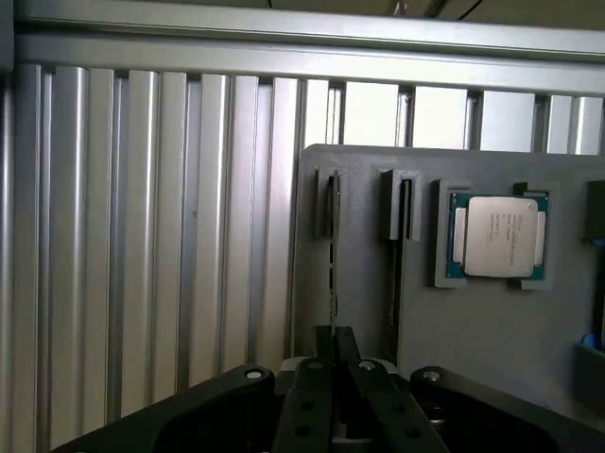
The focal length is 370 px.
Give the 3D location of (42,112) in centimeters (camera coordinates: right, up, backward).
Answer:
(-14.5, 6.6, -20.5)

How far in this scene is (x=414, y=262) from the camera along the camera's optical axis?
0.205m

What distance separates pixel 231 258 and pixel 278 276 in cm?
2.9

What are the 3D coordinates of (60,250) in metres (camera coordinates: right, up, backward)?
(-0.136, -0.011, -0.209)

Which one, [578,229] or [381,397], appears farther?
[578,229]

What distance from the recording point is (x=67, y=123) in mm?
206

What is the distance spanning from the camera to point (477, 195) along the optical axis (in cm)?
19.3

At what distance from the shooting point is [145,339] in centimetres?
21.2

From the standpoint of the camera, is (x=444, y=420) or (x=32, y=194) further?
(x=32, y=194)

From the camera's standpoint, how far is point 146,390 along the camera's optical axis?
213 mm

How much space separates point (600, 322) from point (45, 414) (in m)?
0.323

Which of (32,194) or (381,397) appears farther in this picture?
(32,194)

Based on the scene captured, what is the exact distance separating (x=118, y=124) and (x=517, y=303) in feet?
0.811

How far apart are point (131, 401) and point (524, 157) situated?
26.2cm

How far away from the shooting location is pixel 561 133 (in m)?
0.213

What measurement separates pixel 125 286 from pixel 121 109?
0.100 metres

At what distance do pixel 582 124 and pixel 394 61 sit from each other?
0.380 ft

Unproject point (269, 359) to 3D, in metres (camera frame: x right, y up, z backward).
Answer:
(-0.018, -0.074, -0.214)

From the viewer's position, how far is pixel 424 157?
0.668 ft

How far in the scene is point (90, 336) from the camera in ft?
0.691

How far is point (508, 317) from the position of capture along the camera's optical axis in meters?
0.208
